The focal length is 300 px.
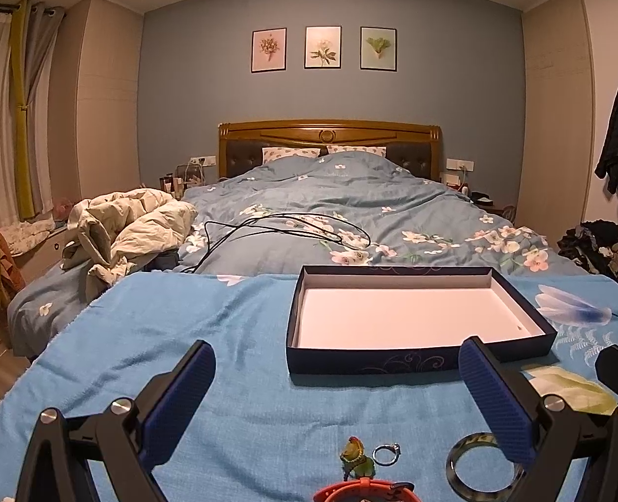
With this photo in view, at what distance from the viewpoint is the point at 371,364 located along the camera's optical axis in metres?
0.262

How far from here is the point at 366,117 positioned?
88.40 inches

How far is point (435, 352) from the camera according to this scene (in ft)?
0.830

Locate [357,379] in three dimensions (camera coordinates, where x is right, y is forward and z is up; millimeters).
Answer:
(44, 263, -121)

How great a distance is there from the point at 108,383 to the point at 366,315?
0.307 m

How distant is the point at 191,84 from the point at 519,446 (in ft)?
9.594

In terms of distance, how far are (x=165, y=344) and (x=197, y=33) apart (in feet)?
9.417

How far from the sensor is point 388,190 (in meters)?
1.427

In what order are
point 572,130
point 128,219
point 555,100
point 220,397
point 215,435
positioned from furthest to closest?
1. point 555,100
2. point 572,130
3. point 128,219
4. point 220,397
5. point 215,435

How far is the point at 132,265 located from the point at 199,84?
2.244 m

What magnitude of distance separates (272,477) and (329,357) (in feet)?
0.401

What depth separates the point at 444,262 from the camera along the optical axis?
30.73 inches

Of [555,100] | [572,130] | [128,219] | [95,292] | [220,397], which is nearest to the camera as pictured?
[220,397]

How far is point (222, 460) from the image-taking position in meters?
0.176

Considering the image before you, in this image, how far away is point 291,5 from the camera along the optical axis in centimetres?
193.7

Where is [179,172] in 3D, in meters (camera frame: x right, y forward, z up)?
(-1.183, 2.498, 0.701)

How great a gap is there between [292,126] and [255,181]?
664 mm

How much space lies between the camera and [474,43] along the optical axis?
6.061 ft

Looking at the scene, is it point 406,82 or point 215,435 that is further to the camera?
point 406,82

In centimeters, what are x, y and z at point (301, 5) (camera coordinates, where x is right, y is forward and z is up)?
(-12.0, 193.2, 206.7)

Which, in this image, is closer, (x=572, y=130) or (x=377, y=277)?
(x=377, y=277)

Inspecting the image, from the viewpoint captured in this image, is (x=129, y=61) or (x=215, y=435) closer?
(x=215, y=435)

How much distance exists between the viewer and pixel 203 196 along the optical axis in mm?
1576
